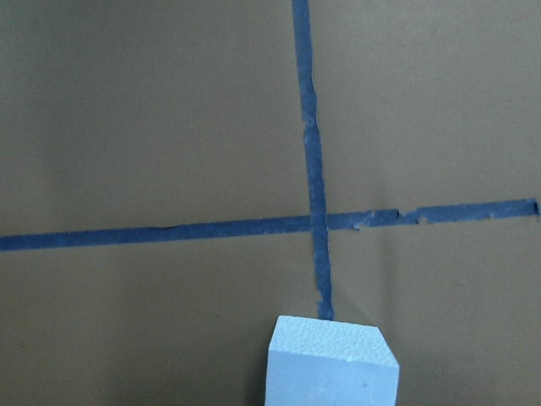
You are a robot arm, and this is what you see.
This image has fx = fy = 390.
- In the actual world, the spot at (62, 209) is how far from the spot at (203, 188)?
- 93mm.
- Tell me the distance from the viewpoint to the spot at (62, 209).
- 252mm.
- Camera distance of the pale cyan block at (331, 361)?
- 176mm.
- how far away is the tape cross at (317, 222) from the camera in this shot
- 237mm.
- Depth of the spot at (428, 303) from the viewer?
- 231mm.
